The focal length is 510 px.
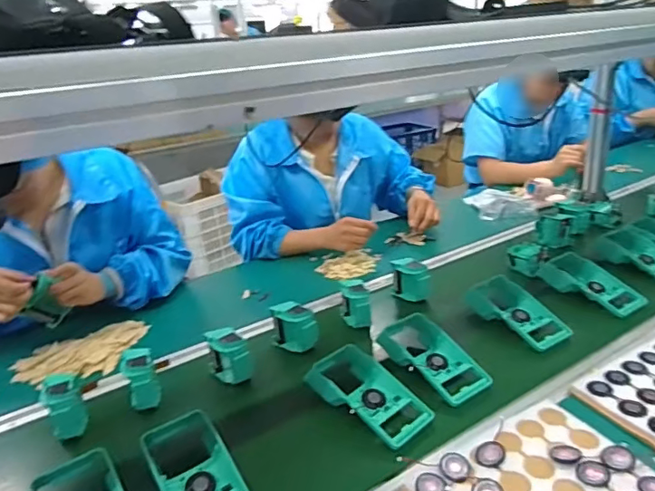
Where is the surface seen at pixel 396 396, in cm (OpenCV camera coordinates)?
(9.9, 21.4, 72.1)

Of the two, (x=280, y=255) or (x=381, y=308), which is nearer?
(x=381, y=308)

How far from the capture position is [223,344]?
0.821m

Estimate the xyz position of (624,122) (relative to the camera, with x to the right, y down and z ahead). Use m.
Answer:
(1.310, -0.542, 2.165)

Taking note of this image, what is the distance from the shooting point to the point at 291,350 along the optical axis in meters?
0.893

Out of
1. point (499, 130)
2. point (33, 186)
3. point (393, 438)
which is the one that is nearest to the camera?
point (393, 438)

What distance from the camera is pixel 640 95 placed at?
213.9 cm

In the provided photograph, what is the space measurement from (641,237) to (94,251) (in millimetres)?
1172

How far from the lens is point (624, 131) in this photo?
2.159 m

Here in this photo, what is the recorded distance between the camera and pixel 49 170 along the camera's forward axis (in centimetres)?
99.4

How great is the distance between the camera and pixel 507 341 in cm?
86.8

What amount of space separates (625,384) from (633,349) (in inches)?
4.15

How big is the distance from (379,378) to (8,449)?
53.6 cm

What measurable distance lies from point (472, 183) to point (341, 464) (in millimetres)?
1605

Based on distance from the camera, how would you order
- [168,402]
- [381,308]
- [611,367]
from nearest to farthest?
[611,367], [168,402], [381,308]

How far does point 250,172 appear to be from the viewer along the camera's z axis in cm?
132.3

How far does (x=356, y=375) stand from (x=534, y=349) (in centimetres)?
29.5

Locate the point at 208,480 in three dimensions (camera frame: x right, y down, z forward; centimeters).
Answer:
(-13.9, 27.7, 61.4)

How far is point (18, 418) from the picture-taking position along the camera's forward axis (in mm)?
795

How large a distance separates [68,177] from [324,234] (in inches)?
21.66

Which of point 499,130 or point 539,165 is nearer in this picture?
point 539,165

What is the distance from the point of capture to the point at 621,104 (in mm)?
2104

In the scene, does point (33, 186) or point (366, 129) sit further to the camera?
point (366, 129)
